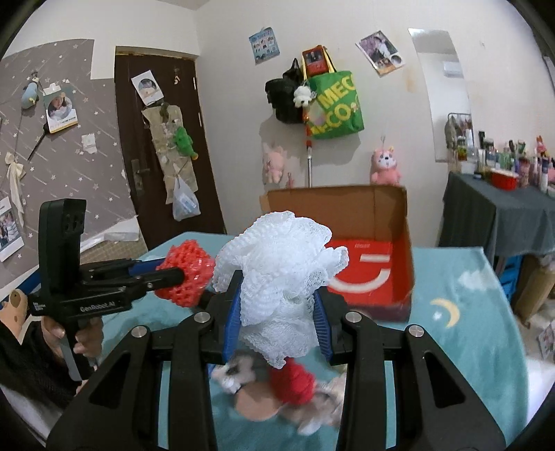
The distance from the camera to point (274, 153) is 142 cm.
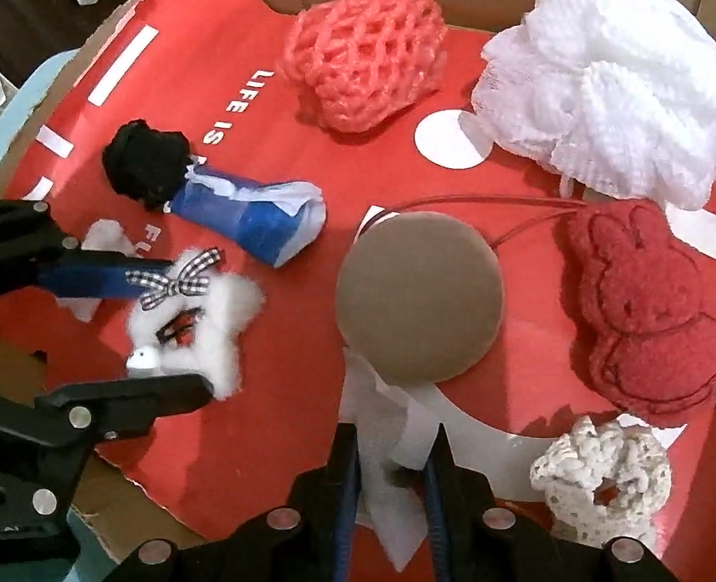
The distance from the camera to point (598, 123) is 10 cm.
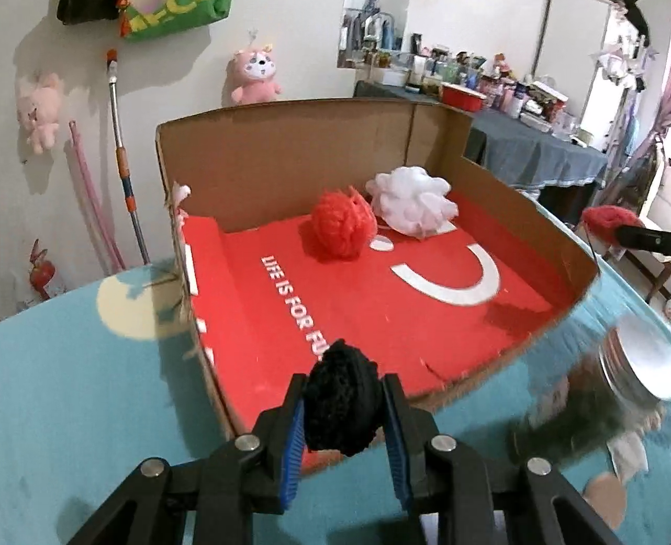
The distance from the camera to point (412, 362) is 23 cm.
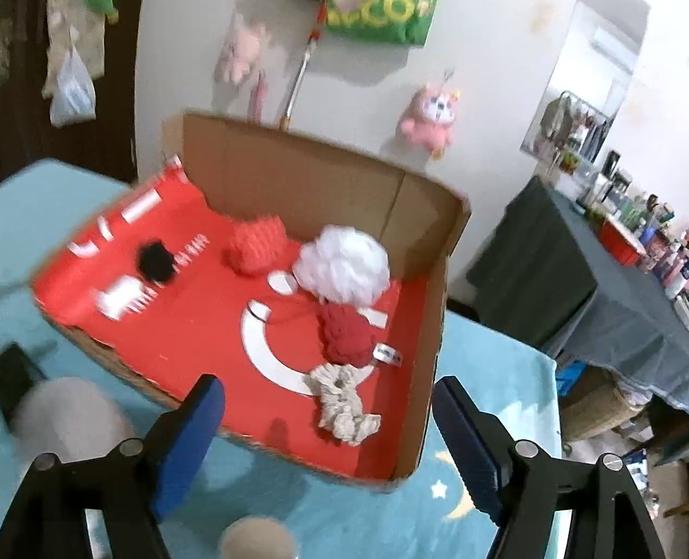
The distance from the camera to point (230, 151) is 36 cm.
